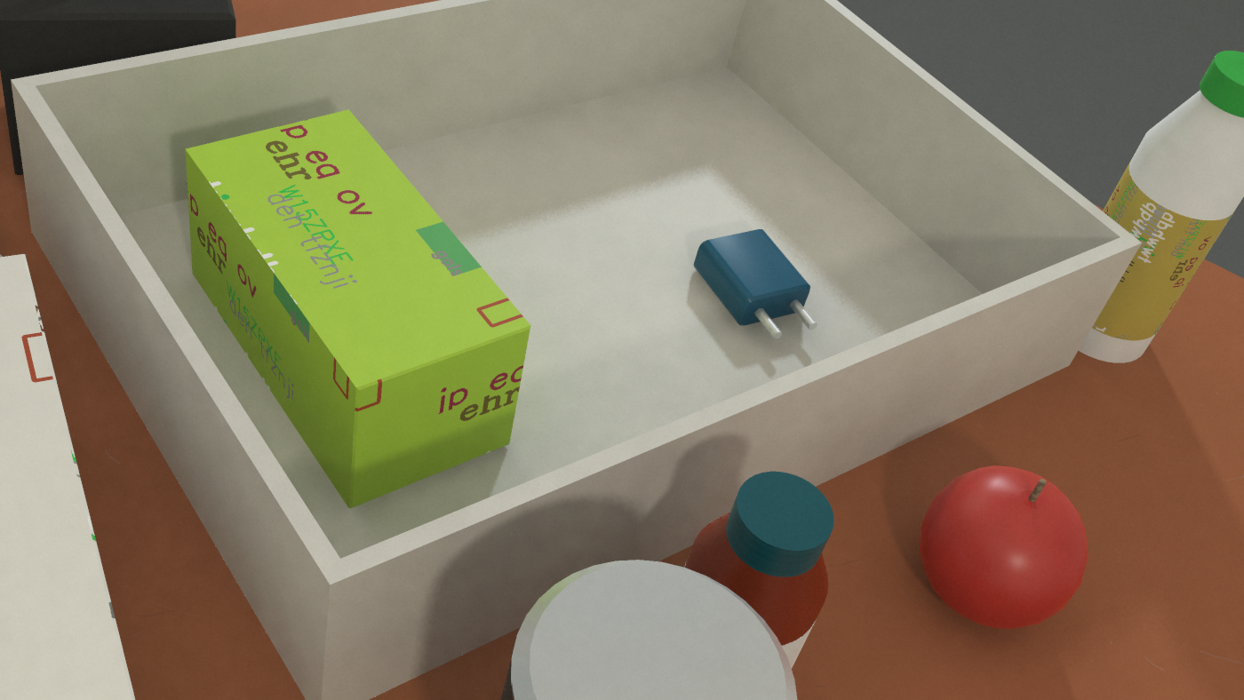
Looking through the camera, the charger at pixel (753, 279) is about 23.8 inches away.
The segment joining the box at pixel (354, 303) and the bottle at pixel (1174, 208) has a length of 13.7 inches.
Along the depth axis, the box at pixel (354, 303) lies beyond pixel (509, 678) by 5.3 inches.
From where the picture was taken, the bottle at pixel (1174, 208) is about 23.0 inches away.
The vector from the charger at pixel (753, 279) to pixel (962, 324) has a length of 4.2 inches.
